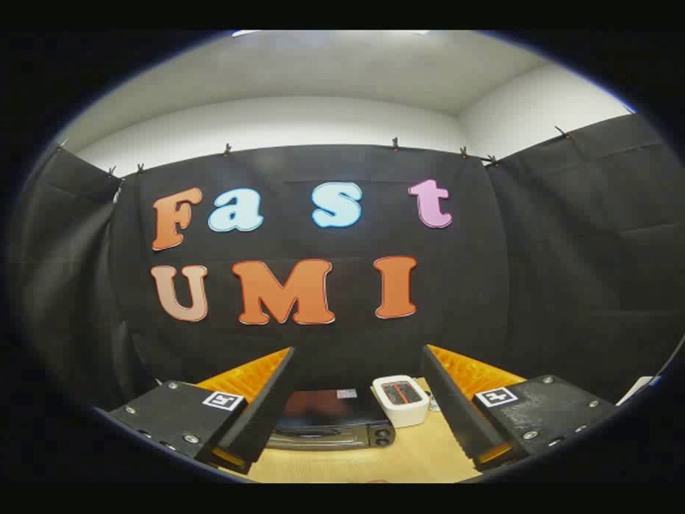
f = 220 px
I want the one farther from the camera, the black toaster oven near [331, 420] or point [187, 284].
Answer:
Farther: point [187, 284]
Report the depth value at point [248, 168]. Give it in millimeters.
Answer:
About 979 mm.
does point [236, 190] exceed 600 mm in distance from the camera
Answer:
Yes.
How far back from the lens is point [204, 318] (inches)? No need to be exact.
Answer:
I'd estimate 35 in.
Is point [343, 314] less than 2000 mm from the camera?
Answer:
Yes.
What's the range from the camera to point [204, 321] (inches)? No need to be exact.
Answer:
Maybe 35 in.
